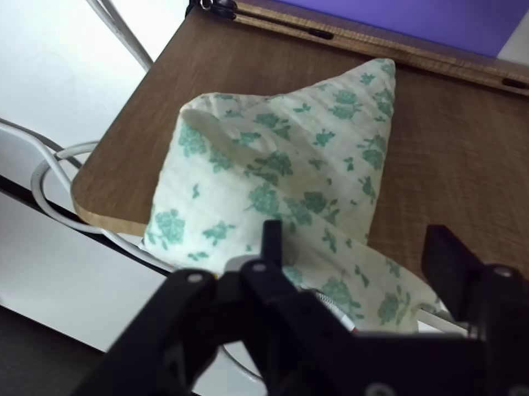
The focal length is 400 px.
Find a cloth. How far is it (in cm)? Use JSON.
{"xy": [258, 187], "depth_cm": 16.5}
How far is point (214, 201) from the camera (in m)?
0.165
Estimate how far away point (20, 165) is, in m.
0.438
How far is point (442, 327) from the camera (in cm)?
46.5
